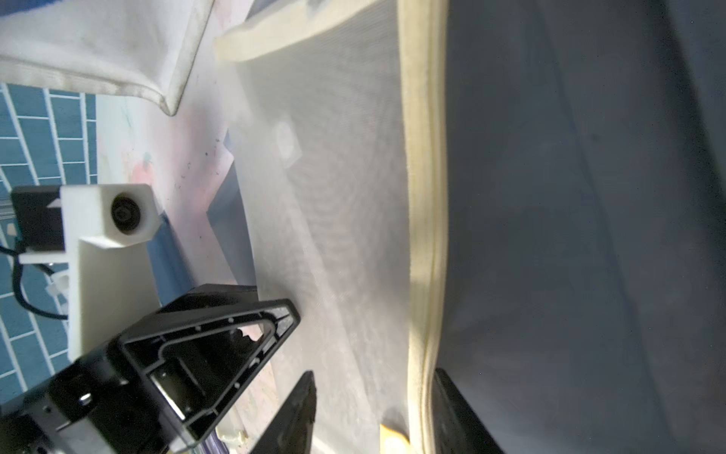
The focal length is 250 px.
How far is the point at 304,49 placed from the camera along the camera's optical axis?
10.8 cm

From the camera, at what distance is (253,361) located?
0.467 ft

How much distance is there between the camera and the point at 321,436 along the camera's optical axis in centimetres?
19.4

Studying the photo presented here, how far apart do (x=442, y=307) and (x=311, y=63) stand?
11.1 centimetres

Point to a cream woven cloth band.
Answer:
(426, 196)

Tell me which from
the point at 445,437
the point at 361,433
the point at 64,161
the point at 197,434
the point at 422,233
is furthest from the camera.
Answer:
the point at 64,161

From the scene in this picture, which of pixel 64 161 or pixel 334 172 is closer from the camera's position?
pixel 334 172

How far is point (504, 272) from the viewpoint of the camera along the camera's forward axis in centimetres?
9.4

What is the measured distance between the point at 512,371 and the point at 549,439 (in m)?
0.027

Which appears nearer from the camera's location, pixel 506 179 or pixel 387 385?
pixel 506 179

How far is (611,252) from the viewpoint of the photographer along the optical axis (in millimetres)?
75

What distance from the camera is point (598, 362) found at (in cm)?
8.3

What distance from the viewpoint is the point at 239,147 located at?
0.170 m

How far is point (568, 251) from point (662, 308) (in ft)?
0.084

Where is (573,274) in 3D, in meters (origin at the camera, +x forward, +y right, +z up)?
(0.082, 0.067, -0.012)

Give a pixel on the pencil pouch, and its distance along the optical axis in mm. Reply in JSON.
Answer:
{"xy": [334, 177], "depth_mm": 114}

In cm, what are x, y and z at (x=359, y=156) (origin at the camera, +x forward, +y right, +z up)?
(10.3, -0.2, 2.9)

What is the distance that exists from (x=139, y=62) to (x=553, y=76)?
27.4 centimetres

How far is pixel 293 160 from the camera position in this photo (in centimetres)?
12.8
